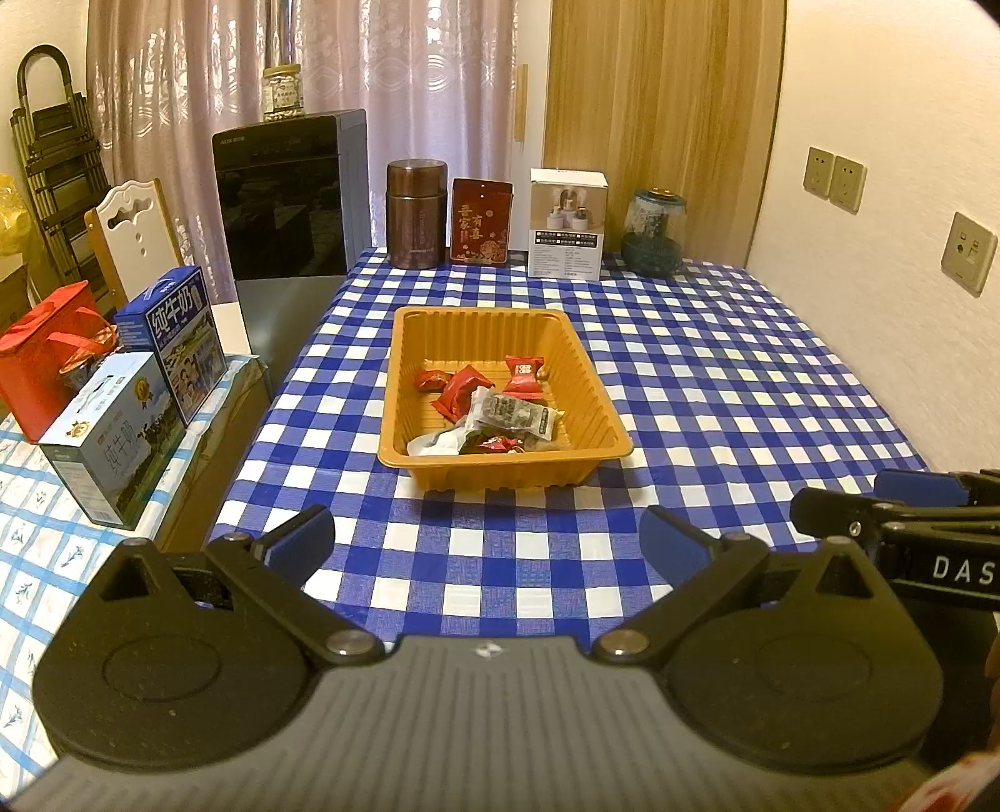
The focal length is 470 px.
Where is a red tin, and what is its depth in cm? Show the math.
Pixel: (482, 222)
Edges: (451, 220), (509, 224)
Span in pixels = sqrt((509 - 451)**2 + (224 - 220)**2) = 58 px
True span ~ 10.5 cm
Distance from the camera = focal length * true span / span in pixels = 470 * 10.5 / 58 = 85.1 cm
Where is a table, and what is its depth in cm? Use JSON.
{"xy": [719, 388], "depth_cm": 56.8}
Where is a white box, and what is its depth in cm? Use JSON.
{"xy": [567, 222], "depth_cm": 76.3}
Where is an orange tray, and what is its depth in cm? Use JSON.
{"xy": [400, 350], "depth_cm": 48.9}
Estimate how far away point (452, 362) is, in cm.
59.2
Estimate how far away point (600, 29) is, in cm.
65.3
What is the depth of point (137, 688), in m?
0.039
